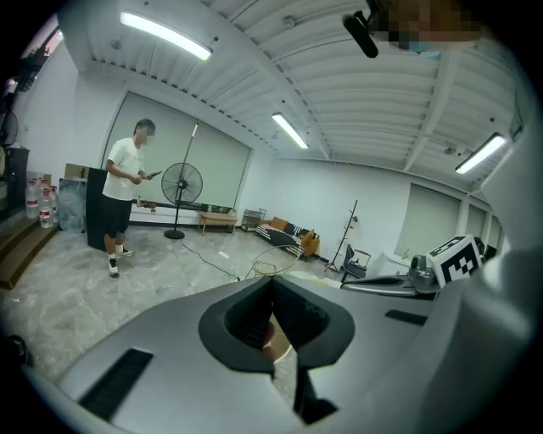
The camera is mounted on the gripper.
the fan at pixel (x=181, y=183) camera range - 6.7 feet
viewer distance to the spot at pixel (x=182, y=280) - 4.1 feet
greater camera distance (the spot at pixel (x=349, y=130), the spot at pixel (x=258, y=196)) - the spot at pixel (x=258, y=196)
